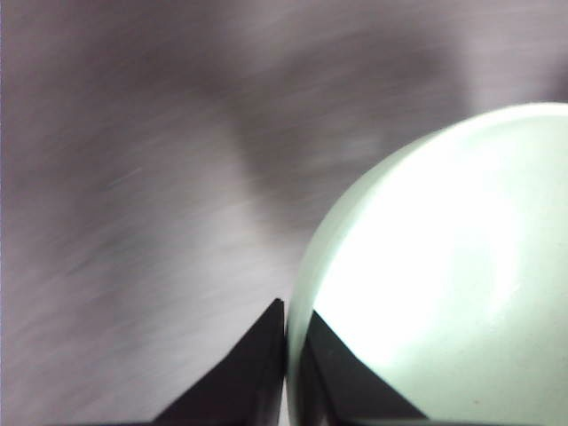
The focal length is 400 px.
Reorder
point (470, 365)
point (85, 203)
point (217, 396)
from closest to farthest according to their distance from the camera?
point (217, 396), point (470, 365), point (85, 203)

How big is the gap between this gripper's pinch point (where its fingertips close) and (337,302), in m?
0.04

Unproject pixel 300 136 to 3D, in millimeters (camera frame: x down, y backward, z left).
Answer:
(-41, -215, -5)

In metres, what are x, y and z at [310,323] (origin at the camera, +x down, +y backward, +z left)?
(0.028, -0.102, -0.005)

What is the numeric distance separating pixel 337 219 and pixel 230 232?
11.6 cm

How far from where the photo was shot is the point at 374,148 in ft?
0.74

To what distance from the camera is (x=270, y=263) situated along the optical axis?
0.22 metres

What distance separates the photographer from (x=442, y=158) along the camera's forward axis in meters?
0.14

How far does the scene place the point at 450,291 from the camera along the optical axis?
174mm

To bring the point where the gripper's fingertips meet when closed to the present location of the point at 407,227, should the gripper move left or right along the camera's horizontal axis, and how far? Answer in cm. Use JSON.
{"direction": "right", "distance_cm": 4.6}

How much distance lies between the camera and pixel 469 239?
0.17 meters

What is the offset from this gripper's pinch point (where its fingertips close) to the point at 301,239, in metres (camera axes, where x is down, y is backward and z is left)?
(-0.015, -0.100, -0.005)

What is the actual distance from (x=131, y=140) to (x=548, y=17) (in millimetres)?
251

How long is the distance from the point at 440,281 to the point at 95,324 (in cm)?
16.7

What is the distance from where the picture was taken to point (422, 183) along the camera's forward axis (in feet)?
0.49

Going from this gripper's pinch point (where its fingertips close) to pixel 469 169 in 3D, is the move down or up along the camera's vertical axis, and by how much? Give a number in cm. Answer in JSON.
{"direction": "up", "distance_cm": 4.5}

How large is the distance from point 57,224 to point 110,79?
73 millimetres

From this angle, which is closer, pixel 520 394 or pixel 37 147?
pixel 520 394

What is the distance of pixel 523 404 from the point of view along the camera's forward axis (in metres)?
0.16

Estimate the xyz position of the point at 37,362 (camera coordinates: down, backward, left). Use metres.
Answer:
(0.073, -0.199, 0.124)

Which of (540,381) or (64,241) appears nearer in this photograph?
(540,381)

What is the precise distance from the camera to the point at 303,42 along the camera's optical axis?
20.9cm

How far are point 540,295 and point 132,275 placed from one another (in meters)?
0.19

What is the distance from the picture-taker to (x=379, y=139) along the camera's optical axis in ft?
0.74

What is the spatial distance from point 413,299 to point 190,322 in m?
0.12

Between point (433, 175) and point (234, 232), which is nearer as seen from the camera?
point (433, 175)

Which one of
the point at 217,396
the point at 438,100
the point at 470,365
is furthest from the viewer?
the point at 438,100
